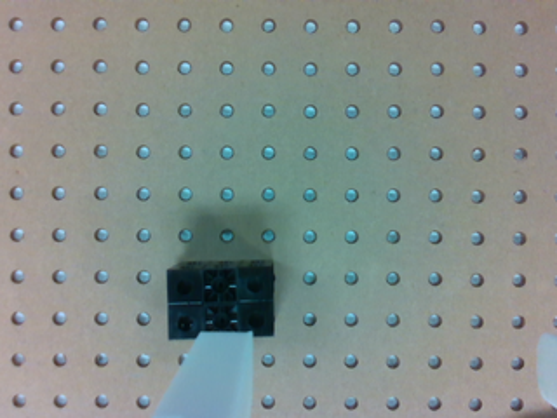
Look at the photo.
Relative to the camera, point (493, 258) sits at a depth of 327 mm.
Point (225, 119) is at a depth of 324 mm.
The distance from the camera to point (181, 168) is 324 mm.
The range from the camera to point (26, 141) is 324 mm.
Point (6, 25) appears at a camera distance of 322 mm.
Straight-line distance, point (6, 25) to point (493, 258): 326 mm.
